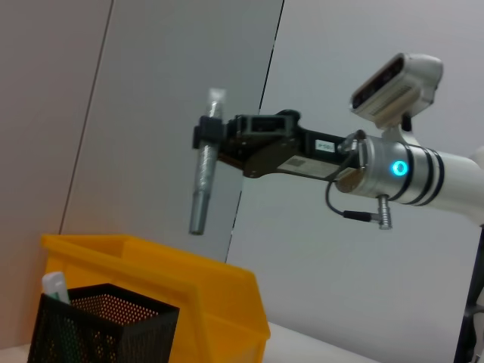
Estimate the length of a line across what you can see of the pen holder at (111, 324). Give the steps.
Actual size: about 9.6 cm
Opposite edges: (35, 323), (175, 323)
Size in pixels = 175 - 35 = 140 px
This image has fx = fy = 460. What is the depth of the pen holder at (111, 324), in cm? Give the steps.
Distance = focal length * actual size / size in pixels = 460 * 9.6 / 140 = 31.5 cm
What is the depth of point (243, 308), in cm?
51.4
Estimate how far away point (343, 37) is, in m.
0.820
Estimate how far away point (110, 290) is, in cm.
37.8
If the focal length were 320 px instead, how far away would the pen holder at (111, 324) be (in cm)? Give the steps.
Distance = focal length * actual size / size in pixels = 320 * 9.6 / 140 = 21.9 cm
